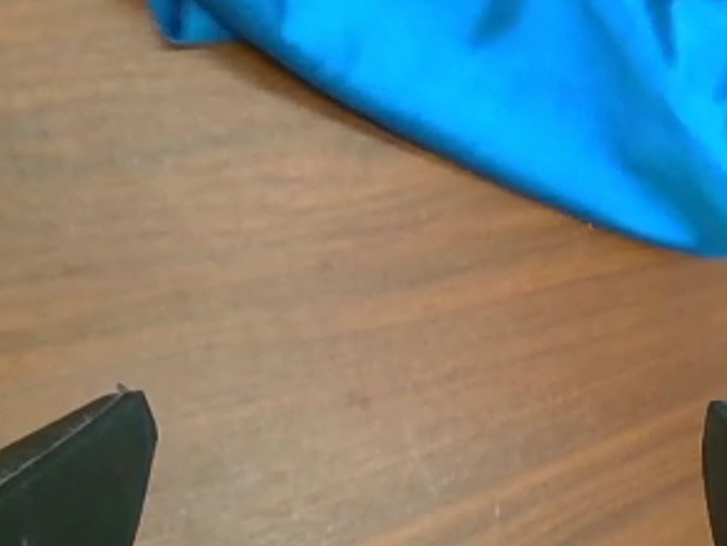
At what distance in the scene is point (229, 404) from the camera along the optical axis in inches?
11.71

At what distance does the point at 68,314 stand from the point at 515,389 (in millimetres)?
148

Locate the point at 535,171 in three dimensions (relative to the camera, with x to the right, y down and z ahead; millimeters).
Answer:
(58, -34, 327)

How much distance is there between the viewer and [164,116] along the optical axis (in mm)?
290

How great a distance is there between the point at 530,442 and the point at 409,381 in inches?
2.06

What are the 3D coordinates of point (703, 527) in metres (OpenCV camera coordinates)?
(0.133, 0.100, 0.371)

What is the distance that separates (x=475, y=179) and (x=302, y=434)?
103mm

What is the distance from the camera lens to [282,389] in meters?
0.30

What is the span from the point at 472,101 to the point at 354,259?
0.06 m

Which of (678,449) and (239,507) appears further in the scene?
(678,449)

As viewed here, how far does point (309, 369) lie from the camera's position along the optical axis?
308 millimetres

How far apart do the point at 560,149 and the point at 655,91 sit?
0.124 ft

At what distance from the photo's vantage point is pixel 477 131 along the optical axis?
0.32m

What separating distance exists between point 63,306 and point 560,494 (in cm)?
17.9

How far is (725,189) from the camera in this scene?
0.34 metres

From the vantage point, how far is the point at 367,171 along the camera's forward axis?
31.5 centimetres

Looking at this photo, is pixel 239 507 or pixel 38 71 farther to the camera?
pixel 239 507

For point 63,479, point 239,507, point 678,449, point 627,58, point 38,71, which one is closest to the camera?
point 63,479

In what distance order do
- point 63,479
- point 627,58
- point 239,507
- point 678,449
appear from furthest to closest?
1. point 678,449
2. point 627,58
3. point 239,507
4. point 63,479

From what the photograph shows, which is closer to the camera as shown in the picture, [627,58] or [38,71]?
[38,71]

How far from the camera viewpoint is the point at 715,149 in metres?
0.33

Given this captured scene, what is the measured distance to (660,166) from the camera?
335 millimetres

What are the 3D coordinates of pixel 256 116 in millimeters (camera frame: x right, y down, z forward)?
(-32, -47, 301)
